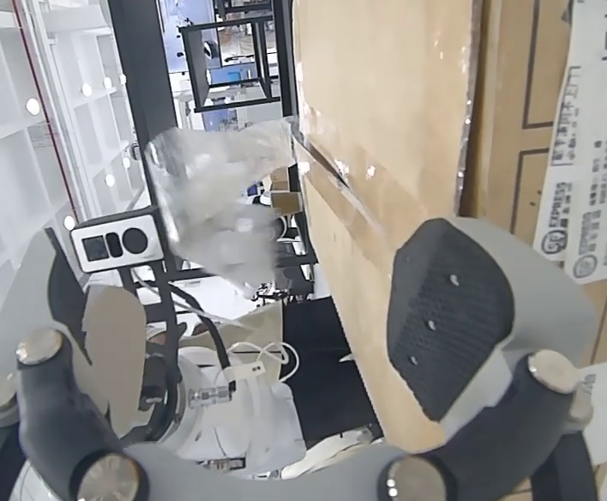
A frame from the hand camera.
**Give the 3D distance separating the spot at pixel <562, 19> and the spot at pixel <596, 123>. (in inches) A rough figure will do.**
approx. 1 inch

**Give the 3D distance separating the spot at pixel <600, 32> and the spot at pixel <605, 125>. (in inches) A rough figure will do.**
approx. 1 inch

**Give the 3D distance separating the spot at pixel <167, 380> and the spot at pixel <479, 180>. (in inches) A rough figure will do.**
approx. 9 inches

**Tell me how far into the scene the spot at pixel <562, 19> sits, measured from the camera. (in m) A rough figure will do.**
approx. 0.09 metres

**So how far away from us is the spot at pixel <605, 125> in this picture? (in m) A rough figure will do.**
approx. 0.10 metres

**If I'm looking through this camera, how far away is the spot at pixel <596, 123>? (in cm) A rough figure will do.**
approx. 10 centimetres

